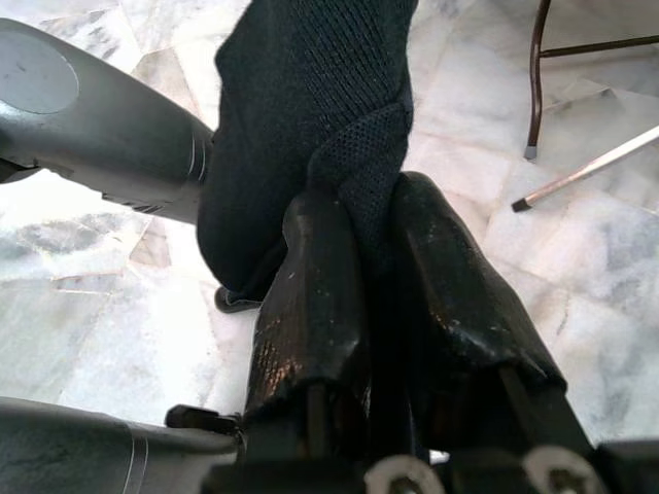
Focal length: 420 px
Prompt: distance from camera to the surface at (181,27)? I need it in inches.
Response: 46.4 in

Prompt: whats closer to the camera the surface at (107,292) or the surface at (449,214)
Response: the surface at (449,214)

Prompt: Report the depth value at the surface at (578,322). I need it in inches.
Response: 33.5 in

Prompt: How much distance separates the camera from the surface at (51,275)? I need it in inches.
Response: 35.7 in

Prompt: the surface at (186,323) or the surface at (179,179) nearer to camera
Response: the surface at (179,179)

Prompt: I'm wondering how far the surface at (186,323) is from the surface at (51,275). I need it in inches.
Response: 13.0 in

